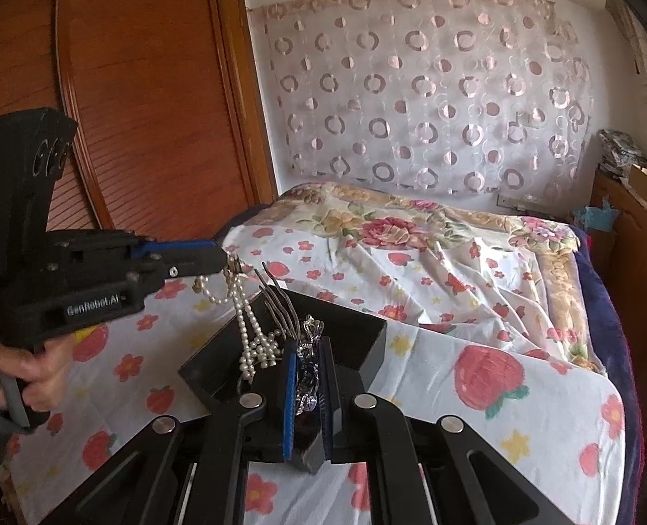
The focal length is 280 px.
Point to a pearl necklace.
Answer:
[250,325]

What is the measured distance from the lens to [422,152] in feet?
5.619

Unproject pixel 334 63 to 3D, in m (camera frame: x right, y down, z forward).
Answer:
(0.094, -1.376, 1.576)

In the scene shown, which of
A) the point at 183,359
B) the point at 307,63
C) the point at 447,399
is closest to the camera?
the point at 447,399

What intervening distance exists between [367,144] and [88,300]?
200.1 cm

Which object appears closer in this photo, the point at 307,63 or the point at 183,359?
the point at 183,359

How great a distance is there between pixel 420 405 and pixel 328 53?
206.4 cm

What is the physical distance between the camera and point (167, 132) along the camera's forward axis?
81.1cm

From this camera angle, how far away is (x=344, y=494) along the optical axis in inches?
5.94

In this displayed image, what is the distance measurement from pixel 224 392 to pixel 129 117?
2.955ft

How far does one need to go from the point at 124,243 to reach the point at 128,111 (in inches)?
33.08

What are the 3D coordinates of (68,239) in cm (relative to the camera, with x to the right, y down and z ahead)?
(-16.2, -1.8, 12.3)

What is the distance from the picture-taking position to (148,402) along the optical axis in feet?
0.727

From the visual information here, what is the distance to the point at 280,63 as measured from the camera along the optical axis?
5.575ft

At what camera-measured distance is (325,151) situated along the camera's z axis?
6.565ft

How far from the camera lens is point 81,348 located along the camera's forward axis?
0.287 meters

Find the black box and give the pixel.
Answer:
(368, 339)

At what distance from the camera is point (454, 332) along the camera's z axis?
0.510 metres

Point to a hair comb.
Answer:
(279,309)

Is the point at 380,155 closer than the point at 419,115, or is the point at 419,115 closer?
the point at 419,115
